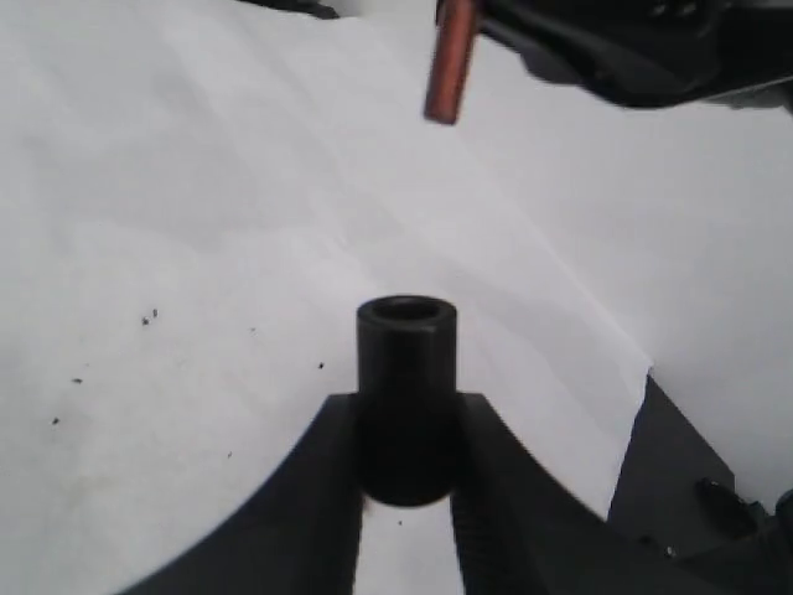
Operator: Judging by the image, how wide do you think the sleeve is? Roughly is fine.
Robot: approx. 2 cm
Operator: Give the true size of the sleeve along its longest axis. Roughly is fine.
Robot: approx. 4 cm
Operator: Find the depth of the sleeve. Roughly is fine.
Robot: approx. 10 cm
